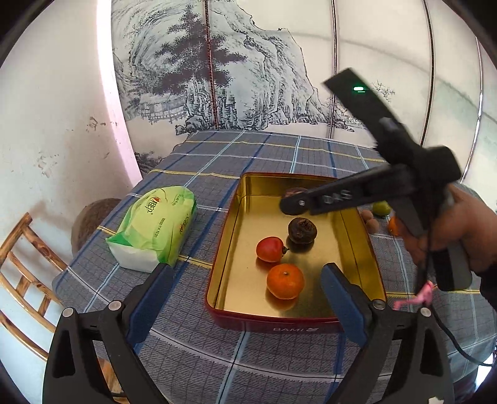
Prompt: Let me know the depth of the red tomato at pixel (271, 249). Answer in centimetres.
Response: 22.2

Prompt: 2 centimeters: is the red tomato at pixel (271, 249) wider than that?
Response: yes

Prompt: Which is closer to the camera if you compare the dark brown fruit at pixel (303, 232) and the green tissue pack at pixel (152, 232)?
Response: green tissue pack

Prompt: Estimate the distance from the camera to the green fruit at pixel (382, 209). Answer in centimetres.
Response: 27.7

